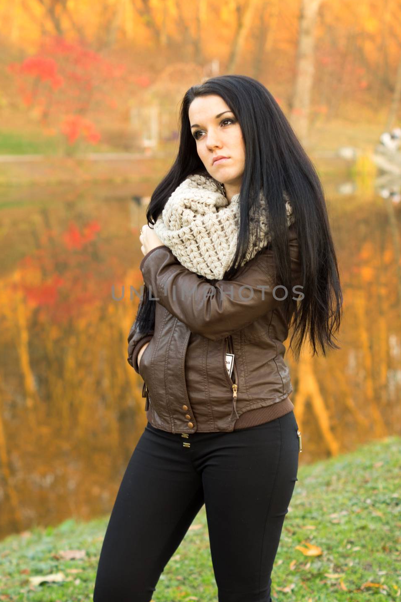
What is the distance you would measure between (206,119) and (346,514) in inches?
72.4

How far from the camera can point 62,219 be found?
12.6m

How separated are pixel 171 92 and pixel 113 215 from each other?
732 centimetres

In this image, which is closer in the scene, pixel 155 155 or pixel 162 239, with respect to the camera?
pixel 162 239

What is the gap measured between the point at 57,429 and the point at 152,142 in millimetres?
15015

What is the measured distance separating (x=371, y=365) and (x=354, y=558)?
140 inches

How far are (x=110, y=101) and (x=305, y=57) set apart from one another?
6.42m

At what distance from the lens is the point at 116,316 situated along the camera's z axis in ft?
23.6

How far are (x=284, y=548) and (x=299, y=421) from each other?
94.1 inches

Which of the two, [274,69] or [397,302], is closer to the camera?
[397,302]

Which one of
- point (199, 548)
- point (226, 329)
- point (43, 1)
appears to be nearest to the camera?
point (226, 329)

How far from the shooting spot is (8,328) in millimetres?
6965

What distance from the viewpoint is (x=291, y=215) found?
1441mm

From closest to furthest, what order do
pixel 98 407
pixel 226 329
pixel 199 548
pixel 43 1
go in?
1. pixel 226 329
2. pixel 199 548
3. pixel 98 407
4. pixel 43 1

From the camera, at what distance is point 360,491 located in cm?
303

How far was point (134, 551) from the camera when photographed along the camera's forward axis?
146 cm

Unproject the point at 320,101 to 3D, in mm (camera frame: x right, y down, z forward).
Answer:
(4393, -7330, 25784)

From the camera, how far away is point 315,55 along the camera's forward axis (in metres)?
25.5

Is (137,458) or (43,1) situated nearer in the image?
(137,458)

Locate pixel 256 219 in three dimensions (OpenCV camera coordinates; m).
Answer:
(0.11, -0.16, 1.43)

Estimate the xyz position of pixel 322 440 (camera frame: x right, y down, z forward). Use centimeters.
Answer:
(80, 92, 464)

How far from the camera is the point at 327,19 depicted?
30.3m

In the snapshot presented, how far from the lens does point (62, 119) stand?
18478 mm
